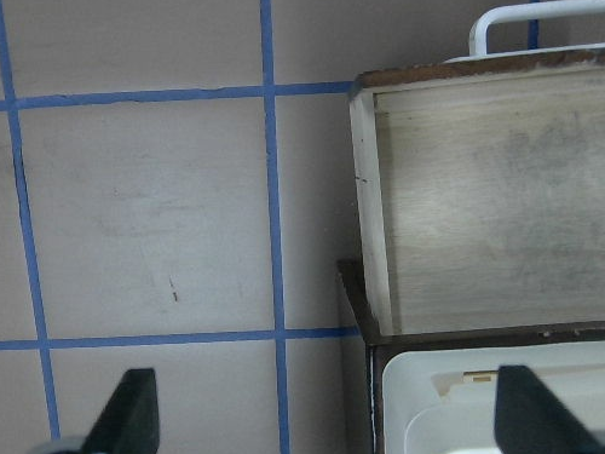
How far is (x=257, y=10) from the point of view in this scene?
50.5 centimetres

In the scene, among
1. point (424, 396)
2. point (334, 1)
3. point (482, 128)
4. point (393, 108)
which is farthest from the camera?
point (334, 1)

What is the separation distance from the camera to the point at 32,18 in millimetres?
502

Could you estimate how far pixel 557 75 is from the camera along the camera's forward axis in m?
0.377

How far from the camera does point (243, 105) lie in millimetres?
520

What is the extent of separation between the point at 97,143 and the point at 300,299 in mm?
244

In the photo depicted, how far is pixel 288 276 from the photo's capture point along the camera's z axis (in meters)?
0.552

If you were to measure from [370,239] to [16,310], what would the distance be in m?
0.376

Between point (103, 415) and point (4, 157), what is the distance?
1.584ft

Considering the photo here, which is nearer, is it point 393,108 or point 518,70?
point 518,70

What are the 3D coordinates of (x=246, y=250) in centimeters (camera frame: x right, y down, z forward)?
(-5.5, 2.2, 54.6)

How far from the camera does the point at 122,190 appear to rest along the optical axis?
533 mm

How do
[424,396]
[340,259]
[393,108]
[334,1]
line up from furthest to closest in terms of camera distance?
[340,259]
[334,1]
[393,108]
[424,396]

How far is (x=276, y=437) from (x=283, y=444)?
1.2 cm

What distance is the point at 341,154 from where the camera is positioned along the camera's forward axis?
0.531 metres

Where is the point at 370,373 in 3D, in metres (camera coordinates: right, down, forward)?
(0.042, 0.091, 0.350)

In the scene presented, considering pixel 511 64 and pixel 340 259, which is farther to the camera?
pixel 340 259

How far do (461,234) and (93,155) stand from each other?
338 mm

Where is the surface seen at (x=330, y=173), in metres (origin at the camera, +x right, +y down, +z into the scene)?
(0.027, -0.050, 0.534)

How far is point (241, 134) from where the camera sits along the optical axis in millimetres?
525

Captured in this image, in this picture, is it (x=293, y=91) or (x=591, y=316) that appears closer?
(x=591, y=316)

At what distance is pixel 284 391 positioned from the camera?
57.5cm

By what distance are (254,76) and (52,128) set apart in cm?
19.4
